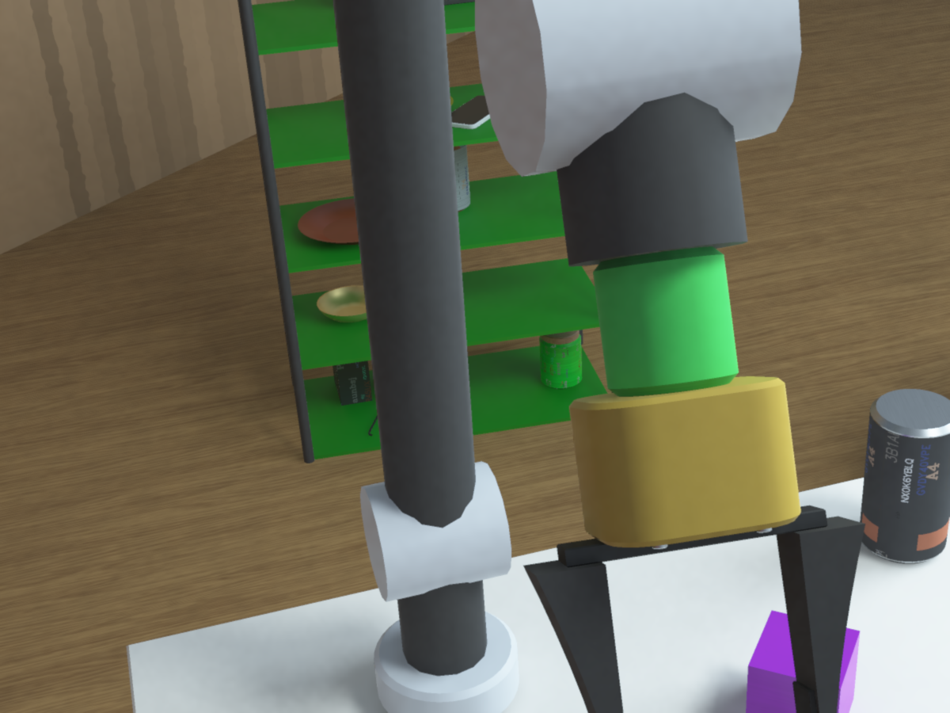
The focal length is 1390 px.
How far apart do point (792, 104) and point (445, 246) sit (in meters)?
3.50

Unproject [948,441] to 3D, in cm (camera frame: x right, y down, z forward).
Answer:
(34.6, 6.2, 101.4)

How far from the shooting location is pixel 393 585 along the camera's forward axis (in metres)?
0.88

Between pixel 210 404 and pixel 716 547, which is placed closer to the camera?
pixel 716 547

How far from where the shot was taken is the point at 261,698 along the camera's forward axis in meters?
0.98

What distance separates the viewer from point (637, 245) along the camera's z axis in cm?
42.4

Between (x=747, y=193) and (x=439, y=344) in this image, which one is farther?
(x=747, y=193)

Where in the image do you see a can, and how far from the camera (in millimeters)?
(907,476), 1026 millimeters

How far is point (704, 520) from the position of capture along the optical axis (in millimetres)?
424

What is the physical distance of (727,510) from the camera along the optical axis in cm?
42.5

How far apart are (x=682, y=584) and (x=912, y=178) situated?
8.980ft

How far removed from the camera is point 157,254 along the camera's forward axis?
11.196ft

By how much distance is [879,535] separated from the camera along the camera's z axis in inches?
41.87

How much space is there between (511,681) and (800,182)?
2823 millimetres

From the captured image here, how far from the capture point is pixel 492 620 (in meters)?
0.98

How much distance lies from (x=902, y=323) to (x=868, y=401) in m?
0.33

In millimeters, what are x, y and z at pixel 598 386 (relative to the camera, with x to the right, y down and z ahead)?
(241, 58, 2714)

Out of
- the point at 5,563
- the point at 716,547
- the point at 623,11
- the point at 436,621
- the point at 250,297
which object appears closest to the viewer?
the point at 623,11
